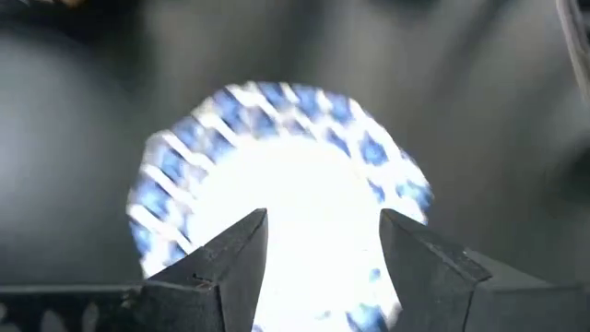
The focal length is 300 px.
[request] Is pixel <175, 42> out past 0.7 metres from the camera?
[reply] no
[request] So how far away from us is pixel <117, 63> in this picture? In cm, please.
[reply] 30 centimetres
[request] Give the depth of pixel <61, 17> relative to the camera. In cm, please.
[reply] 32 centimetres
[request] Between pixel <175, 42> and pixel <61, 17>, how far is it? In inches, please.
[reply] 5 inches
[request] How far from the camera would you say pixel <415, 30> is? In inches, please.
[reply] 14 inches
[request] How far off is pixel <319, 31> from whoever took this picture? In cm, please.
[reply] 34 centimetres
